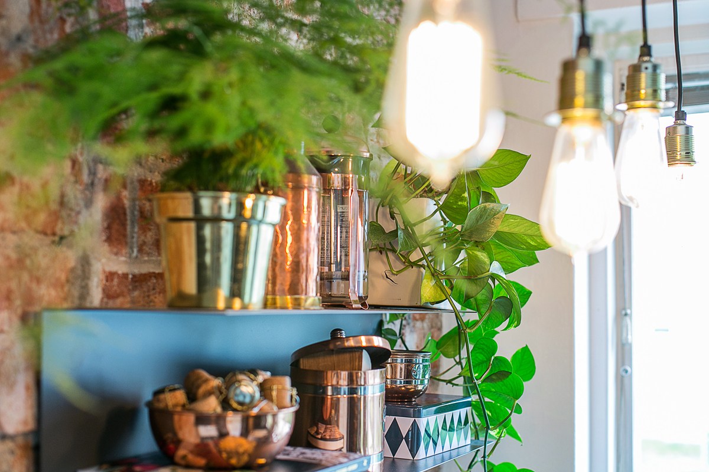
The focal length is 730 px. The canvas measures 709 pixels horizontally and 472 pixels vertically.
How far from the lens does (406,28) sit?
2.08 ft

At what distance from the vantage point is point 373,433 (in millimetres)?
1118

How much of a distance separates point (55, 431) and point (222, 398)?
18cm

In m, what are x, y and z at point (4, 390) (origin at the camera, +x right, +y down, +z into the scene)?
(-0.35, 0.16, 0.74)

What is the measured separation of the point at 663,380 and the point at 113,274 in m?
1.84

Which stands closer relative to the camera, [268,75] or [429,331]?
[268,75]

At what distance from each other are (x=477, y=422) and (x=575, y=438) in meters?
0.37

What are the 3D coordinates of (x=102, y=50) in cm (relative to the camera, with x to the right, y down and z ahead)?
(-23, -17, 68)

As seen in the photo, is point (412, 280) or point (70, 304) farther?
point (412, 280)

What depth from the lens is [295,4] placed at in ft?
2.73

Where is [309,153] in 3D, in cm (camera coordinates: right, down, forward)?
(-7, -12, 108)

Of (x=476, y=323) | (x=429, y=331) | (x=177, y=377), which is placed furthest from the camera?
(x=429, y=331)

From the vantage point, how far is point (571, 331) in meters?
2.00

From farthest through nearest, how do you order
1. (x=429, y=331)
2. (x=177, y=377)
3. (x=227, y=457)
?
(x=429, y=331) > (x=177, y=377) > (x=227, y=457)

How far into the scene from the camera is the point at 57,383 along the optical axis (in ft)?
2.63

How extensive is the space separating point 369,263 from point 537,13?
1.02 m

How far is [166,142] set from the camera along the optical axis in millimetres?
725

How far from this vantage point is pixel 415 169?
1339 millimetres

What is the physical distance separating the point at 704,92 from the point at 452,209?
3.79 ft

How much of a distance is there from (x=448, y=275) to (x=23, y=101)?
905mm

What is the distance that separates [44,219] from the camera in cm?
79

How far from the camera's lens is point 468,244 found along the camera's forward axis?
4.58ft

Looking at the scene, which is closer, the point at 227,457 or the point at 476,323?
the point at 227,457
